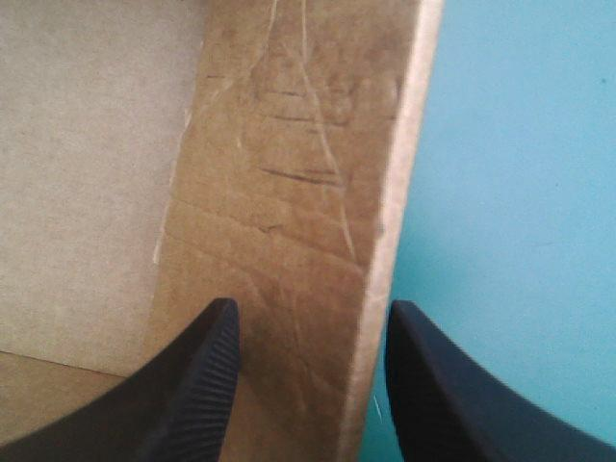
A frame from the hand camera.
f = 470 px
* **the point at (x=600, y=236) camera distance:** 0.191 m.
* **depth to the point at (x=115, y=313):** 0.189 m.
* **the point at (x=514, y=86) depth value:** 0.189 m.
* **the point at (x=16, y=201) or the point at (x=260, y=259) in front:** The point at (x=260, y=259).
